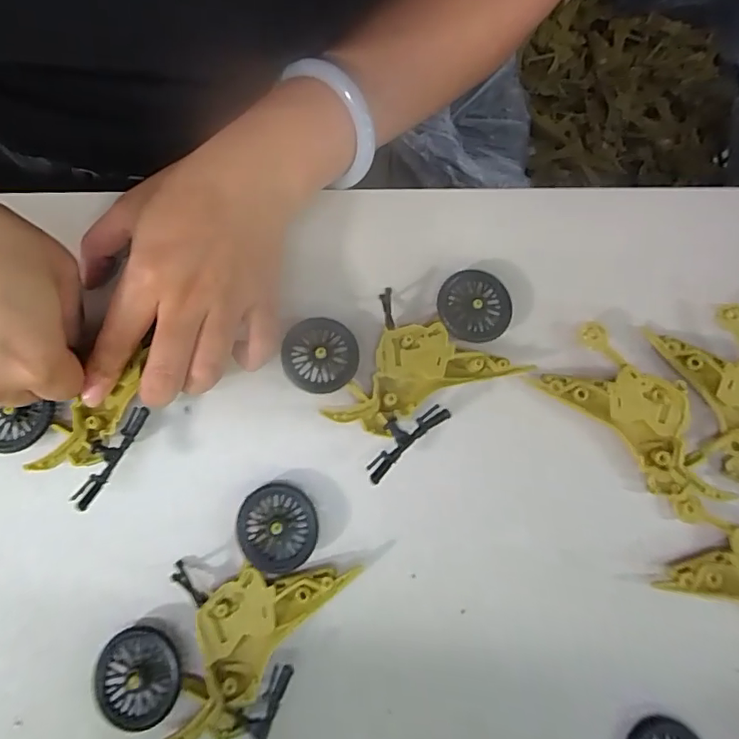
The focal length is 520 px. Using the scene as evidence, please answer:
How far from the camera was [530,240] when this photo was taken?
0.291 metres

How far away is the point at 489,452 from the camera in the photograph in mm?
272

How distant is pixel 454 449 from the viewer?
268 millimetres

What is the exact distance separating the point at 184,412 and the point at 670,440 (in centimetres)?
23.7

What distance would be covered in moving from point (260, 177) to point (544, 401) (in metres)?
0.179

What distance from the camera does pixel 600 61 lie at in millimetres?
668

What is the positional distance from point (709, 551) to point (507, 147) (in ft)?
0.971

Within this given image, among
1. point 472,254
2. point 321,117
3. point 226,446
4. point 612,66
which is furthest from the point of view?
point 612,66

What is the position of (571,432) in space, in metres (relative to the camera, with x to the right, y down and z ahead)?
(0.098, 0.029, 0.279)

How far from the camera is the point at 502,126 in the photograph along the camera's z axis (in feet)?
1.347

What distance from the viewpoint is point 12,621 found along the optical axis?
0.778 feet

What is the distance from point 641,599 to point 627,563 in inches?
0.63

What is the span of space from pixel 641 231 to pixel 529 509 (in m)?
0.163

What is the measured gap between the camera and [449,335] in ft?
0.877

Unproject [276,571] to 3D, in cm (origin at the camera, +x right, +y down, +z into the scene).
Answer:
(-4.4, 9.0, 24.8)

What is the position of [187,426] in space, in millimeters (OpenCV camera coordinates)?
(-92, 27, 255)

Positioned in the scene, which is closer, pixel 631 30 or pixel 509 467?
pixel 509 467

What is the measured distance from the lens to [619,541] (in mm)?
282

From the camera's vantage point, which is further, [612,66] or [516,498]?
[612,66]

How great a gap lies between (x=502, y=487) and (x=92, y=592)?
0.201 meters

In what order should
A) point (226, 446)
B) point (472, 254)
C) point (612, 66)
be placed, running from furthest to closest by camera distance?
point (612, 66)
point (472, 254)
point (226, 446)

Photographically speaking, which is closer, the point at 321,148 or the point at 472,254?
the point at 321,148

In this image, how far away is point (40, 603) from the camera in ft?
0.785
